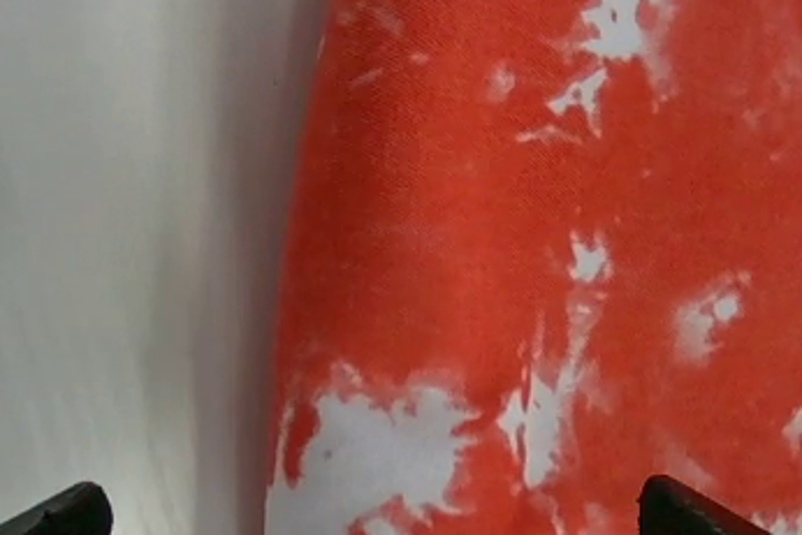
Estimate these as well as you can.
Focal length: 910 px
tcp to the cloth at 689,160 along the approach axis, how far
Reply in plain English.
Ignoring sideways offset, the cloth at 689,160 is ahead of the fingertips along the gripper's axis by 11.6 centimeters.
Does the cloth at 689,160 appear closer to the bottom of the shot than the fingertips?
No.
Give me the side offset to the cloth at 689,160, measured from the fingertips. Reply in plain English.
To be in line with the cloth at 689,160, the fingertips should slide 8.5 centimeters to the right.
